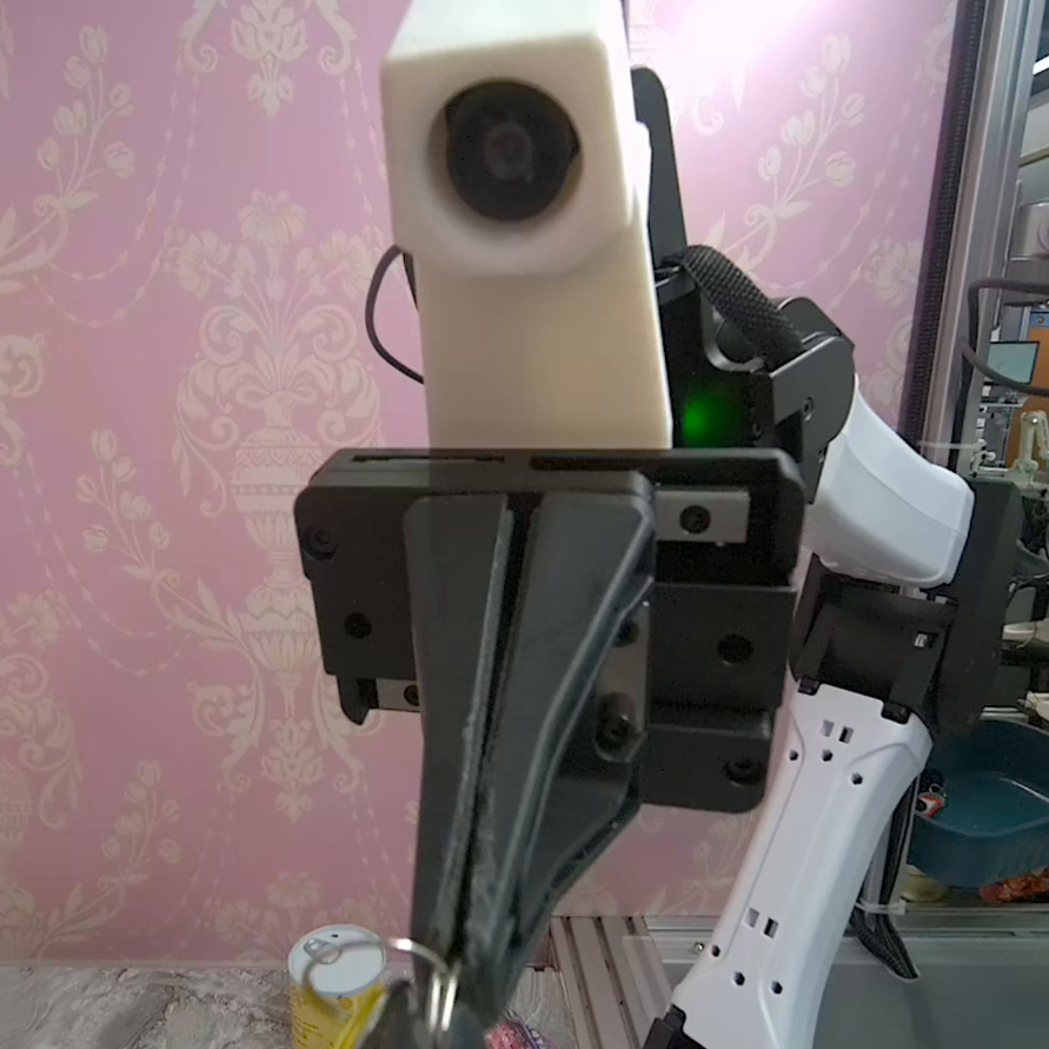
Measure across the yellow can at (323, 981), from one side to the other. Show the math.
Actual size: about 6.7 cm
Edges: (290, 954), (358, 1010)
Size in the image = sqrt((358 - 290)^2 + (1010 - 954)^2) = 88 px
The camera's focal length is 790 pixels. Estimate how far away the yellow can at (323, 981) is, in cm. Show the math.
Distance from the camera = focal length * actual size / size in the image = 790 * 6.7 / 88 = 60.1 cm
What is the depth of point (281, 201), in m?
0.618
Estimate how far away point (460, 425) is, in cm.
16.8
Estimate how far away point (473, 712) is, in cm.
11.6
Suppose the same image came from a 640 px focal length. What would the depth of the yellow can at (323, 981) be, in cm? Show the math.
Distance from the camera = focal length * actual size / size in the image = 640 * 6.7 / 88 = 48.7 cm
